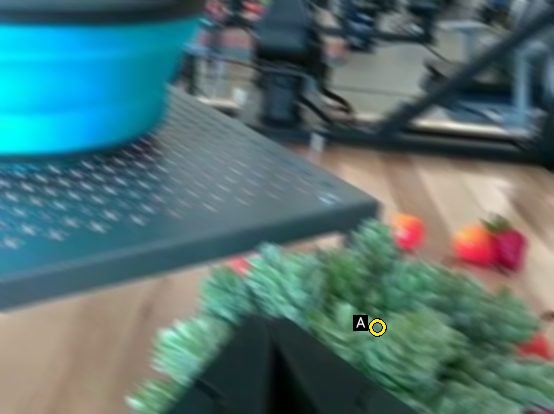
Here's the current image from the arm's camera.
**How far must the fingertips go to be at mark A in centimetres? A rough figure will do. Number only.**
6

